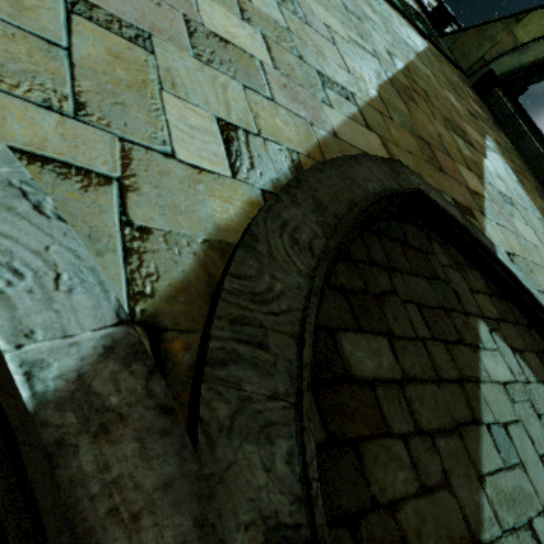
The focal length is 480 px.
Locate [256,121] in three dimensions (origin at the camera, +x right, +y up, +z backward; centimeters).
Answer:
(-6, 77, -249)

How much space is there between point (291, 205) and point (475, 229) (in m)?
2.24

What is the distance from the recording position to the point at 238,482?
1.21 metres

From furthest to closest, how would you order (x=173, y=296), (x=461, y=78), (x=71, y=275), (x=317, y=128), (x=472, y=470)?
(x=461, y=78) → (x=317, y=128) → (x=472, y=470) → (x=173, y=296) → (x=71, y=275)

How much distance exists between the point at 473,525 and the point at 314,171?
1726 mm

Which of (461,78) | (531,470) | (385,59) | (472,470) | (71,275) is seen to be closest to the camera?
(71,275)

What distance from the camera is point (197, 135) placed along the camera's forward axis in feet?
6.83

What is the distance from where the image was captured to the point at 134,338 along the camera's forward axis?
1276 mm

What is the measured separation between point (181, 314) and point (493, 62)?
35.1ft

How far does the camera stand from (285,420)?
1.40 metres

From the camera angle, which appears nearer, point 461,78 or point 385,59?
point 385,59

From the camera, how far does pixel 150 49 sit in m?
2.24

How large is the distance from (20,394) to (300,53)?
3.22 metres

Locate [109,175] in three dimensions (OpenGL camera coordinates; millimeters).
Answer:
(-501, 312, -1640)

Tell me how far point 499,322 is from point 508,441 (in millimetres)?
1082

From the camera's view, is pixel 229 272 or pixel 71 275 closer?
pixel 71 275

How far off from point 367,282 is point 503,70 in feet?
30.7

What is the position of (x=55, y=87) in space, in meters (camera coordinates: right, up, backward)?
(-0.70, 0.61, -1.72)

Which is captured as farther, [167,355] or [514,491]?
[514,491]

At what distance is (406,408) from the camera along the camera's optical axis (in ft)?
6.55

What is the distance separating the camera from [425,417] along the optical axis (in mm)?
2042

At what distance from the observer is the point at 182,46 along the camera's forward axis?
244 centimetres

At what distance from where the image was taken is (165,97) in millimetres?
2095
